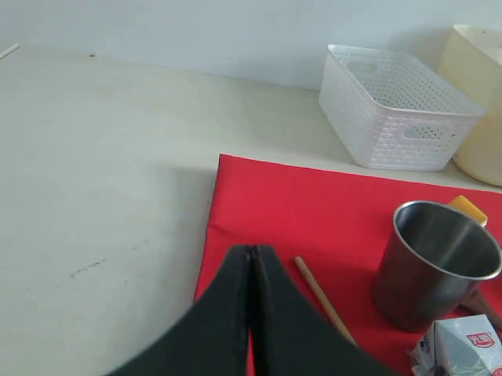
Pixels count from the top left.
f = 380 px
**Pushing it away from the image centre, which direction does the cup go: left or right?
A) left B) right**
B

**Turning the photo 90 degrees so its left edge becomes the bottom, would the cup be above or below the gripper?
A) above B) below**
A

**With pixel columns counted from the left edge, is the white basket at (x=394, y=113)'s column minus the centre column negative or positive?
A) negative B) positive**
B

